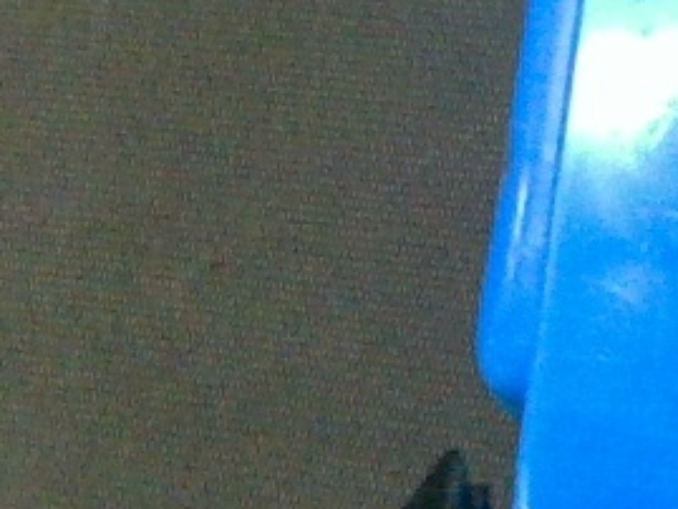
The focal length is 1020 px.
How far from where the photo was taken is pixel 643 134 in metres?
0.073

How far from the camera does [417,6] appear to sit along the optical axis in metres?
0.246

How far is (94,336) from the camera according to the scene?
0.813ft

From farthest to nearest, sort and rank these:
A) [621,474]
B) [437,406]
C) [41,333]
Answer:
[41,333] > [437,406] > [621,474]

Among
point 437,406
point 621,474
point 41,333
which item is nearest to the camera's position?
point 621,474

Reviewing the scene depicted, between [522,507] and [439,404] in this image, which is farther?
[439,404]

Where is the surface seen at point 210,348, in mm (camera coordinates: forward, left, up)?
(240, 28, -21)

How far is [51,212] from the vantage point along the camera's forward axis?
0.257 meters

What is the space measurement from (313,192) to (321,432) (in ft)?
0.180

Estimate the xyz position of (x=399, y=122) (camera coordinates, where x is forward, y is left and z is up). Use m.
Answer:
(0.240, -0.014, 0.031)

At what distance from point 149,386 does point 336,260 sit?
0.165 feet

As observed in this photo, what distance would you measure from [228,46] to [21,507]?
4.55 inches

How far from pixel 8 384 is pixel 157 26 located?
0.091m

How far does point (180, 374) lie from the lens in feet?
0.789

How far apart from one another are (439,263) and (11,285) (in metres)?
0.100

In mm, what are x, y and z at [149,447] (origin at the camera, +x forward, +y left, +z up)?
(240, 41, -43)

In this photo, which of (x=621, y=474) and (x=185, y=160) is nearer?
(x=621, y=474)

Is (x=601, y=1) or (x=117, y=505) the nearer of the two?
(x=601, y=1)

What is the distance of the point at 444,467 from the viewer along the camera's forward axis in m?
0.077

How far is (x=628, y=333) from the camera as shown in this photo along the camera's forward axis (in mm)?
72

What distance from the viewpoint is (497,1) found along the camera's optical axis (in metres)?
0.240

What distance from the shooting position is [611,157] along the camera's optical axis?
0.073 meters

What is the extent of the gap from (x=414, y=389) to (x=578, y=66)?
0.514 ft
